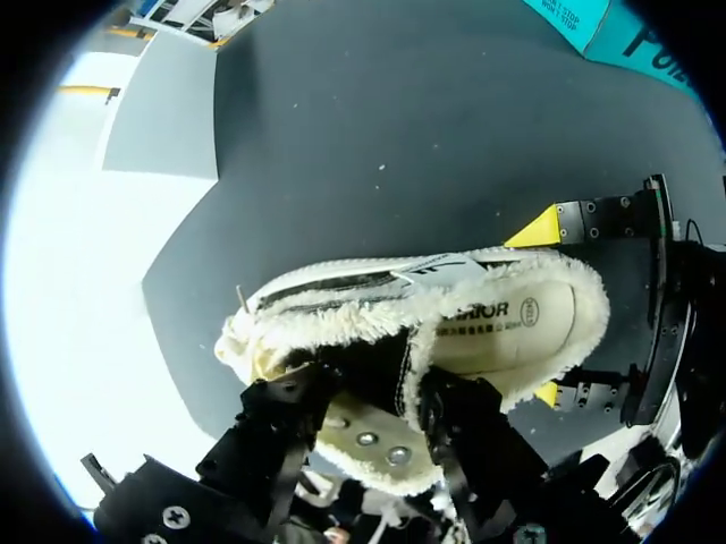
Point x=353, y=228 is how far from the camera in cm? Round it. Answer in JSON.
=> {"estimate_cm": 17}
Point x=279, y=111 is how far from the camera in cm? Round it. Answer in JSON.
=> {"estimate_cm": 17}
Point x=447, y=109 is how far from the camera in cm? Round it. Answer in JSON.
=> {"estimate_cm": 13}
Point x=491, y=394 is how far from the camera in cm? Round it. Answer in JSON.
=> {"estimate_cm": 7}
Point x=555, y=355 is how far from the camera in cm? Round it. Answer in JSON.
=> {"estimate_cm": 10}
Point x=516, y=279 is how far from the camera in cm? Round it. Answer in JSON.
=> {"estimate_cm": 10}
